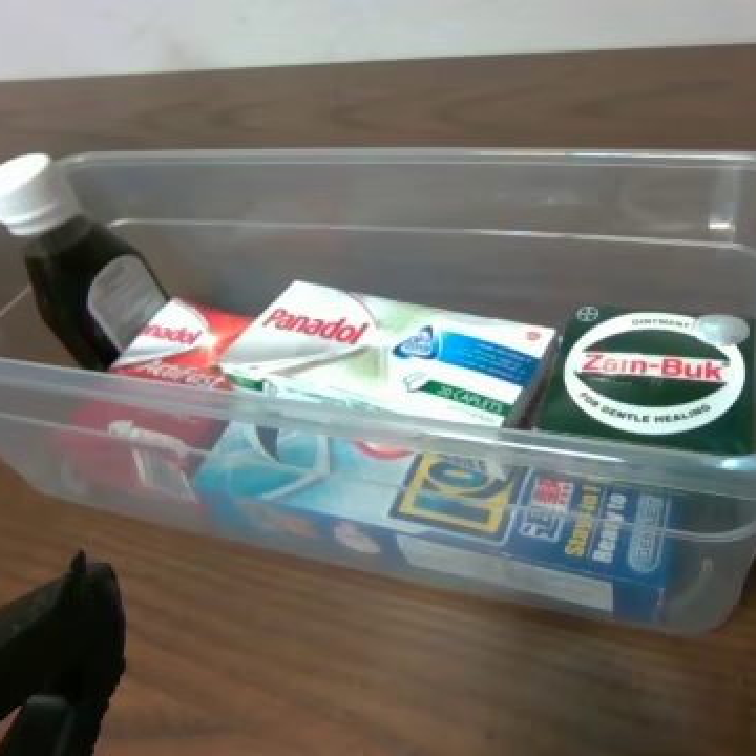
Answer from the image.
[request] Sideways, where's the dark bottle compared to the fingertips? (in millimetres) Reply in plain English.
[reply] It's 158 mm to the left.
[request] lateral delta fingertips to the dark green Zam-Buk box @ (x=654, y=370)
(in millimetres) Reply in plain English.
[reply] About 62 mm to the right, I think.
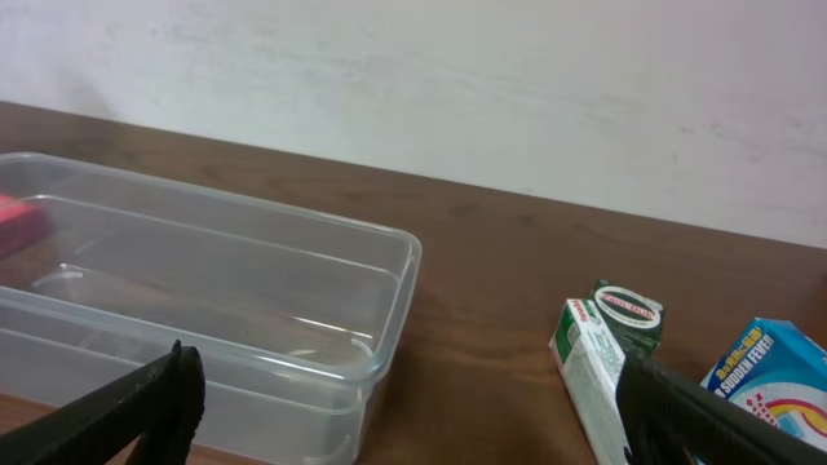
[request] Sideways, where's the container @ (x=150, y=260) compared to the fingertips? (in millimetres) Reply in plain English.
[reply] It's 212 mm to the left.
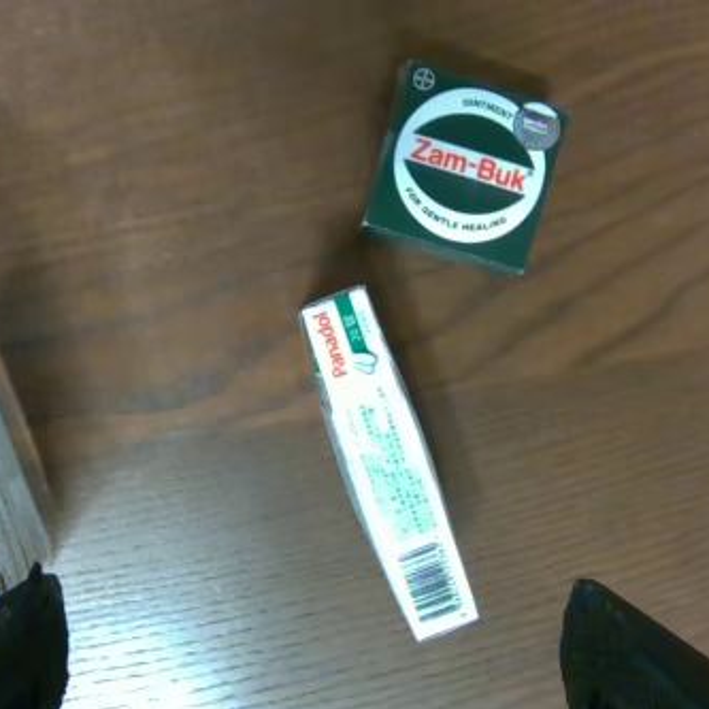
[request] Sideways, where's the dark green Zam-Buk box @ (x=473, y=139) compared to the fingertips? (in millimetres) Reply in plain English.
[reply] It's 57 mm to the right.
